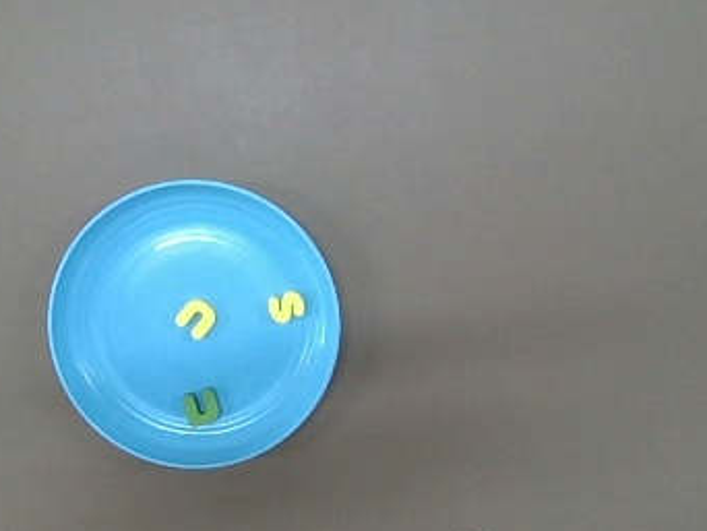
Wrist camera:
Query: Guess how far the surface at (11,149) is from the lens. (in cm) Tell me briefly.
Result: 53.3 cm.
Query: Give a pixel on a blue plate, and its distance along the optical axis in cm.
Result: (123,348), 54.6 cm
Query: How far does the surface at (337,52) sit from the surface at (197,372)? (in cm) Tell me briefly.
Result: Around 24.1 cm, point to point.
